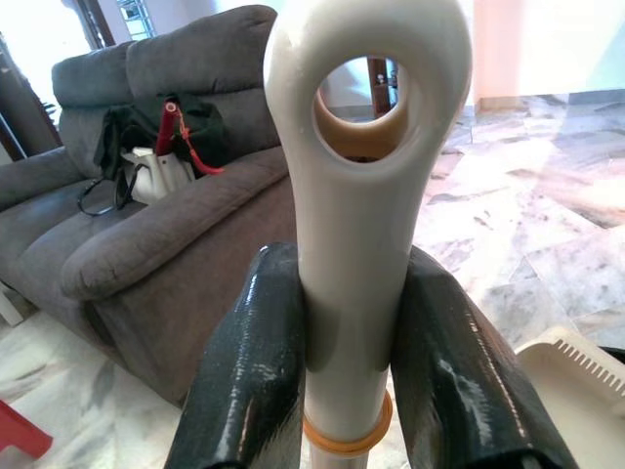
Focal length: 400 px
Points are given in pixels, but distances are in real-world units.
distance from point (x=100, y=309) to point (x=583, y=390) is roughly 36.9 inches
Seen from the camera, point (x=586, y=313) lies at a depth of 42.3 inches.
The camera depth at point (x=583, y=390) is 19.9 inches.
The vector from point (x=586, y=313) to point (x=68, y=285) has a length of 50.9 inches.
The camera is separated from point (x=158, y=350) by 35.6 inches.
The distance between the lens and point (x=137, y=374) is 41.6 inches.
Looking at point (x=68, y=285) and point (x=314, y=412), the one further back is point (x=68, y=285).
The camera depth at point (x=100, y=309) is 36.0 inches.
